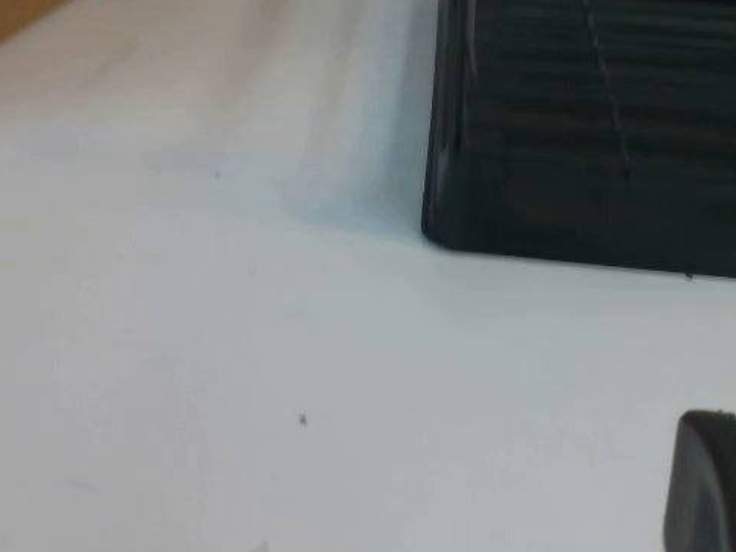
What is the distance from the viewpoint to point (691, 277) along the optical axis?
36.8cm

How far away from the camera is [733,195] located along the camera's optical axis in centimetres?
34.8

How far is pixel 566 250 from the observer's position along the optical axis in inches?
14.56

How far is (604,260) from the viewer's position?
1.217 feet

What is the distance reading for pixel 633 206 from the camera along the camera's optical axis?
355 mm

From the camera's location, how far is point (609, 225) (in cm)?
36.1

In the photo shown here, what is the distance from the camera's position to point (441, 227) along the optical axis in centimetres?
37.5

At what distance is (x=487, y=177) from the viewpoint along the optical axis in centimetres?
35.6

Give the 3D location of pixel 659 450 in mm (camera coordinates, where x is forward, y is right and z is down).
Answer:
(297, 94, 57)

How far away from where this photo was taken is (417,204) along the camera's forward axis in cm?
40.6
